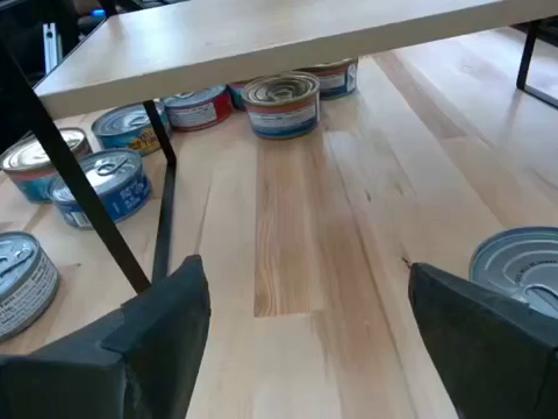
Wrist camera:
Q: Say how far the point at column 69, row 107 is from the point at column 390, row 178. Give it in cm. Tell me briefly.
A: Around 25.7 cm.
Q: Please compute the straight-line distance between the point at column 250, row 399 and the point at column 553, row 96. Give it in cm. Tell me briefly.
A: About 44.9 cm.
Q: Please estimate how far the point at column 398, row 165 lies from the point at column 23, row 91. Give it in cm. Tell me briefly.
A: Just about 29.4 cm.
Q: Depth estimate for the point at column 69, row 107, please. Give it in cm. Answer in a sentence.
A: Its depth is about 19.8 cm.
Q: Please report the distance between the lens and the point at column 390, row 178. Give it in cm. Tell me briefly.
A: 34.1 cm, roughly.
Q: The point at column 398, row 165 nearer to the lens than the point at column 250, row 399? Reply YES or NO.
A: NO
